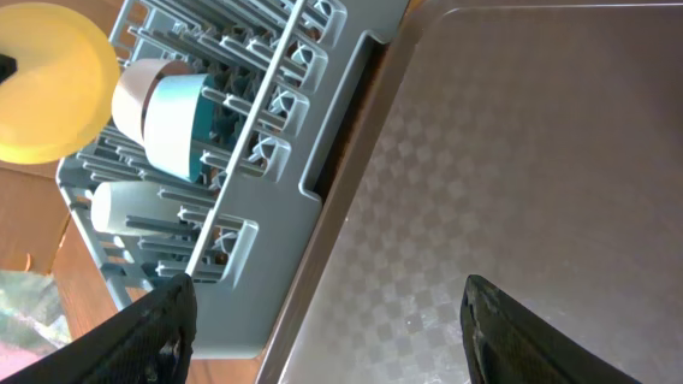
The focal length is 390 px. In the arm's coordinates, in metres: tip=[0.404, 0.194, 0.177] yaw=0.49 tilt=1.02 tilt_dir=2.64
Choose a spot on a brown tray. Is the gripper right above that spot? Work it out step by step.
Brown tray: pixel (532, 185)
Going straight down, the gripper lands at: (537, 313)
Gap right in the picture ≈ 0.010 m
Gap up in the picture ≈ 0.074 m
Picture right, in the arm's axes = (cos(yaw), sin(yaw)) = (cos(0.49), sin(0.49)) = (0.882, 0.471)
Picture up, in the arm's axes = (-sin(yaw), cos(yaw)) = (-0.471, 0.882)
Move = gap right × picture right + gap up × picture up = 0.010 × (0.882, 0.471) + 0.074 × (-0.471, 0.882) = (-0.026, 0.070) m
Goal = tip + move = (0.404, 0.194) + (-0.026, 0.070) = (0.378, 0.264) m
Distance to move = √((-0.026)² + 0.070²) = 0.075 m
Lined up (within 0.02 m)? 0.075 ≥ 0.02, so no
